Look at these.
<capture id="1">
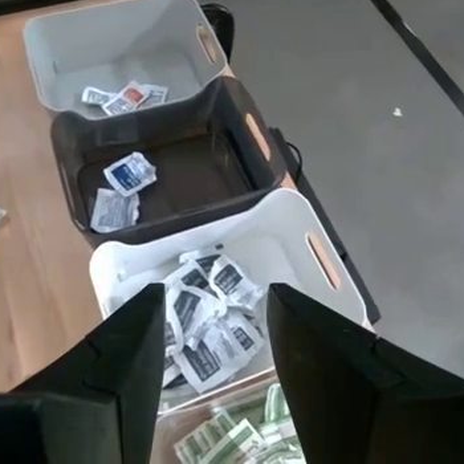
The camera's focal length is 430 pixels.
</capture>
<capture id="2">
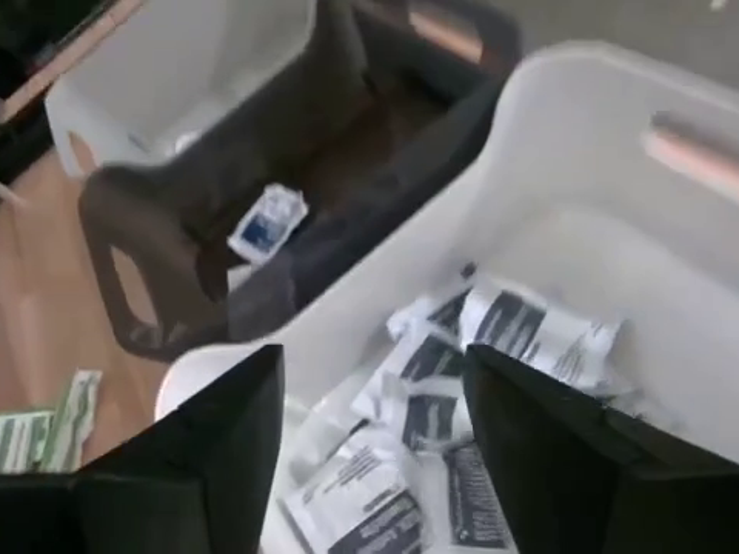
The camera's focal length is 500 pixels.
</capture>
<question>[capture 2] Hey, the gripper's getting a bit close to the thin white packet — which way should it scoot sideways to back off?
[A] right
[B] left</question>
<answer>B</answer>
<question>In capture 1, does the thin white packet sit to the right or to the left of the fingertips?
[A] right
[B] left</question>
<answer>B</answer>
